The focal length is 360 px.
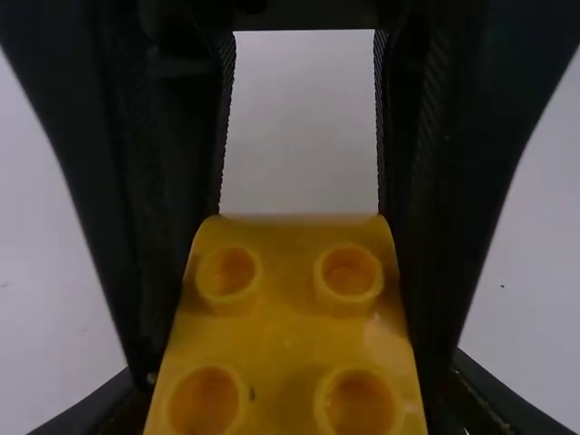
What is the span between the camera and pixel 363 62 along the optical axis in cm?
20.7

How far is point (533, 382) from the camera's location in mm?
95

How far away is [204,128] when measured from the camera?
2.99 inches

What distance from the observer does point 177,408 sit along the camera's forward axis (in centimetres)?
4.8

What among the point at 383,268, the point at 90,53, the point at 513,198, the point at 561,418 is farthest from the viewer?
the point at 513,198

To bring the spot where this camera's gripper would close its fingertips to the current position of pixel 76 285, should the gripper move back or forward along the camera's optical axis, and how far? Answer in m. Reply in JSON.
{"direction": "forward", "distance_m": 0.023}

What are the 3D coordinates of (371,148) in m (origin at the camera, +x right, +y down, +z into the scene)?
(0.033, -0.032, 0.158)

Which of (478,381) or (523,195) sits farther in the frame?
(523,195)

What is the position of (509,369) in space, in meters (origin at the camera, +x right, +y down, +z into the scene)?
(0.059, 0.041, 0.097)

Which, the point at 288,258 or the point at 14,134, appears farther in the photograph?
the point at 14,134

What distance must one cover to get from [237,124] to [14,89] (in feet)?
0.459

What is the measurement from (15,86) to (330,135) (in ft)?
0.614

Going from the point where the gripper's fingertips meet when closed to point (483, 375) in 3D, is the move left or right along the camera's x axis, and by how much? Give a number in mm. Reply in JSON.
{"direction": "right", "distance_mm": 34}

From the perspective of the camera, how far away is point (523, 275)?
0.378ft

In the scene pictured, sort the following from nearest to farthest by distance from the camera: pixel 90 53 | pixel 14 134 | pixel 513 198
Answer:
1. pixel 90 53
2. pixel 513 198
3. pixel 14 134

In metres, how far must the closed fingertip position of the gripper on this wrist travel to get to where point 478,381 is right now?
0.045

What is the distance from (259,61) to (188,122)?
0.162 m

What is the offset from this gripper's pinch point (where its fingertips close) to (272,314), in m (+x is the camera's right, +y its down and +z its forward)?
(-0.005, -0.019, -0.038)

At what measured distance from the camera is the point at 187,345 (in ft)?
0.170

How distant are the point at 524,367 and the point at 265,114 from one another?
146 millimetres

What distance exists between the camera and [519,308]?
0.355 feet

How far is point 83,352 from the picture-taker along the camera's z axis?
0.340 ft

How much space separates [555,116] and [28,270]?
0.233 m

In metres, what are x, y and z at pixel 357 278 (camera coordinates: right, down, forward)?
(0.010, 0.010, 0.059)

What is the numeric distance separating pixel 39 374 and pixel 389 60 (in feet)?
0.413

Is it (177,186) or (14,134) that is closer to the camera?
(177,186)

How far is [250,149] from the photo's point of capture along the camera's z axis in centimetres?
16.0
